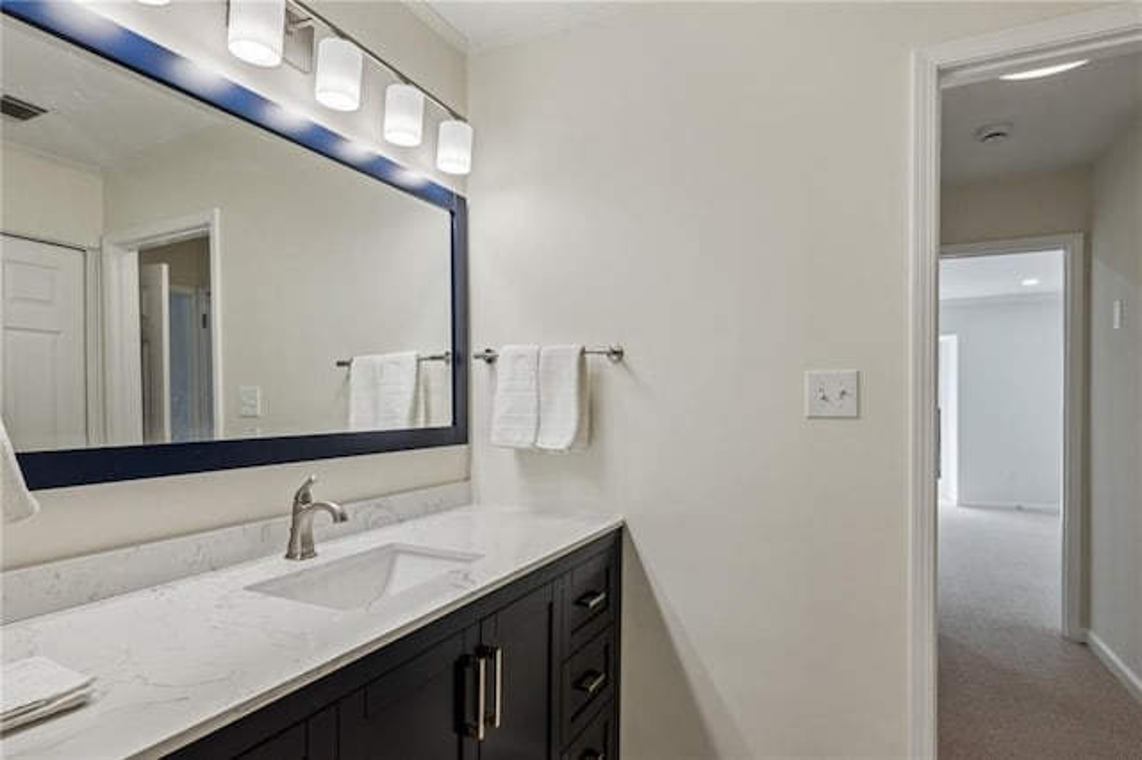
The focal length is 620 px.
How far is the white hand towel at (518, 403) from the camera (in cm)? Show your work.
Opposite edges: (519, 345), (514, 448)
True span: about 31.1 cm
Apparent span = sqrt((519 - 514)^2 + (448 - 345)^2) = 103 px
Distance from the camera = focal length * true span / apparent span = 620 * 31.1 / 103 = 187.2 cm
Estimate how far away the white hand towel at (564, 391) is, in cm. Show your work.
Opposite edges: (563, 344), (559, 451)
True span: about 31.2 cm
Apparent span = sqrt((563 - 559)^2 + (451 - 344)^2) = 107 px
Distance from the camera = focal length * true span / apparent span = 620 * 31.2 / 107 = 180.8 cm
